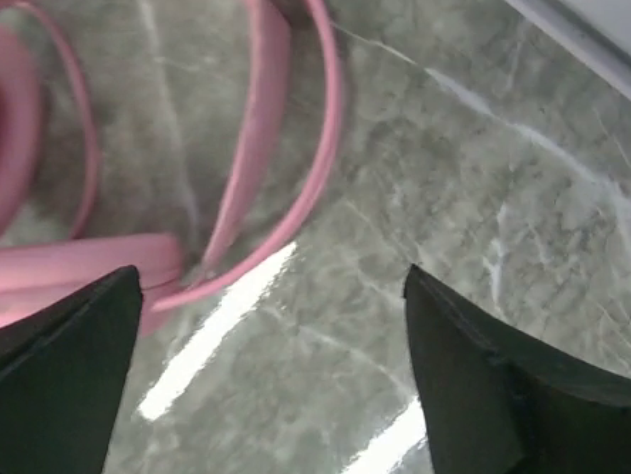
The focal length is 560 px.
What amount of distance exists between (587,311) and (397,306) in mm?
79

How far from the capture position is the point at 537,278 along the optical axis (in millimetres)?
242

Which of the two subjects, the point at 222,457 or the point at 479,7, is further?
the point at 222,457

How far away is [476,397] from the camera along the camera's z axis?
0.094 meters

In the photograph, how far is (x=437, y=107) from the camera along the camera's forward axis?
0.785 ft

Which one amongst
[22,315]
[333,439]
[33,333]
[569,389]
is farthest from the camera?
[333,439]

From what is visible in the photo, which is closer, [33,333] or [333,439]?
[33,333]

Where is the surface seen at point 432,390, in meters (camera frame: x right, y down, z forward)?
(0.025, 0.033, 0.123)

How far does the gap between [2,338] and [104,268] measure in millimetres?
127

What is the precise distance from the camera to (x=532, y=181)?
236 millimetres

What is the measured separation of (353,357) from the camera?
0.266 metres

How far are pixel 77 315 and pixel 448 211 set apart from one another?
0.175 meters

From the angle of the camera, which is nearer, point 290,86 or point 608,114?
point 608,114

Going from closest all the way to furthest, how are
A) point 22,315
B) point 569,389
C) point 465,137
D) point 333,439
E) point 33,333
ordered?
point 569,389, point 33,333, point 22,315, point 465,137, point 333,439

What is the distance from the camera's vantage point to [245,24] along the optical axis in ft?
0.824

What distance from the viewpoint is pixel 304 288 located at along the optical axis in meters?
0.266

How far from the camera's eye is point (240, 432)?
28.6 cm

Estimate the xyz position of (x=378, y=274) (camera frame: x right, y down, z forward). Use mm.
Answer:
(28, 17, 257)

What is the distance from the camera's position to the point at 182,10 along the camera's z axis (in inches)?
10.09

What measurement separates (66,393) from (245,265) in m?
0.142

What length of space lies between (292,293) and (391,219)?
0.194 ft

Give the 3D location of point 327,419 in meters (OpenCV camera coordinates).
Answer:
(0.006, 0.088, 0.274)

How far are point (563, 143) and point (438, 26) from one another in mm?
71
